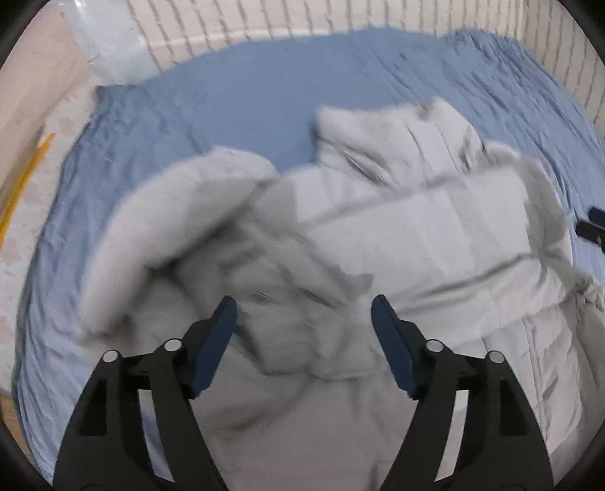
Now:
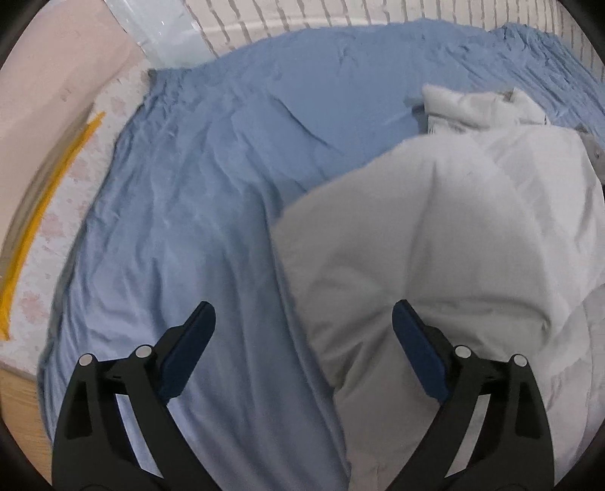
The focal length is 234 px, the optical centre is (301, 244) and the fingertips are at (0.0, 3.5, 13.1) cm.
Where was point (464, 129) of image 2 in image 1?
[350, 154]
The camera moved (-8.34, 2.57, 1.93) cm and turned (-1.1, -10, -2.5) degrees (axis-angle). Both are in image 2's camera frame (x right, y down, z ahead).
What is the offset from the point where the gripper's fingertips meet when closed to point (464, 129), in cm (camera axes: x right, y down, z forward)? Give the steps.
Match in image 1: (350, 154)
Lens distortion: too large to triangulate
Depth ≈ 20.2 cm
Right of the camera ≈ 19.5 cm
Down from the camera ≈ -13.6 cm
From the fingertips = (right, down, depth) - fingertips = (19.5, -13.6, 20.2) - (0.0, 3.5, 13.1) = (19.5, -17.1, 7.1) cm
Between the fingers? no
